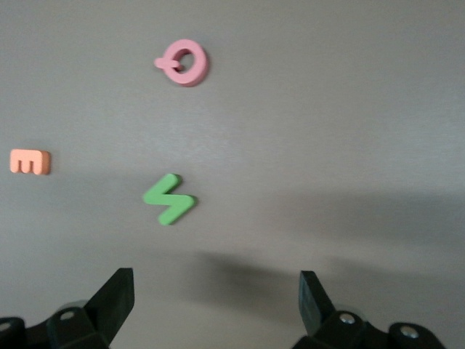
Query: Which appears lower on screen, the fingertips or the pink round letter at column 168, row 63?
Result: The fingertips.
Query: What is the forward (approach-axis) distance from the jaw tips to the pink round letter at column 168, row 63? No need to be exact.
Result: ~2 in.
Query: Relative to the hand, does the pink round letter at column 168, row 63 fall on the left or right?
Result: Left.
